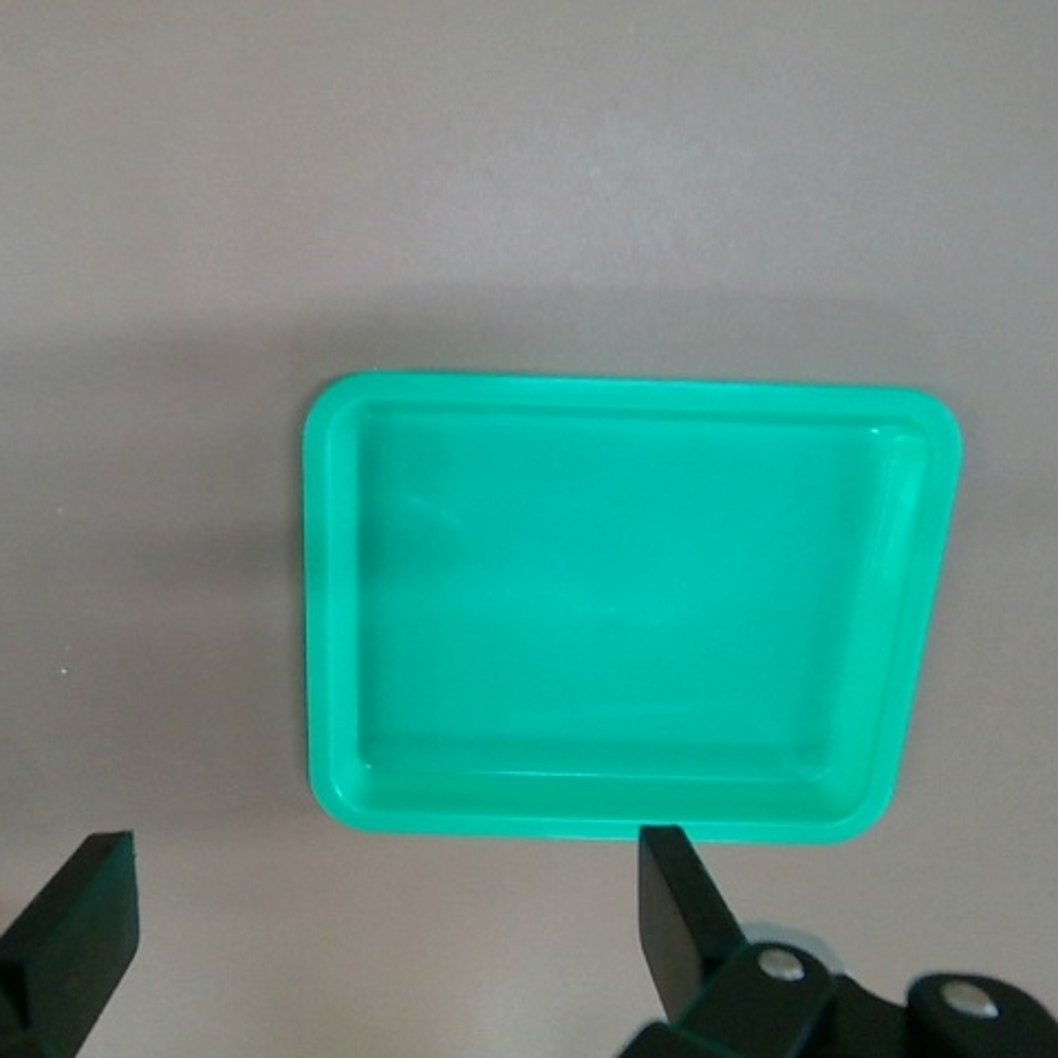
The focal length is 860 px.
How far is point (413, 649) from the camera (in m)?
0.491
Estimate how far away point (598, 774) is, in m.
0.511
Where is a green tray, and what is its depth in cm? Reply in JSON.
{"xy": [611, 605], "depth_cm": 48.1}
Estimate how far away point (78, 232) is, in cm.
42.7
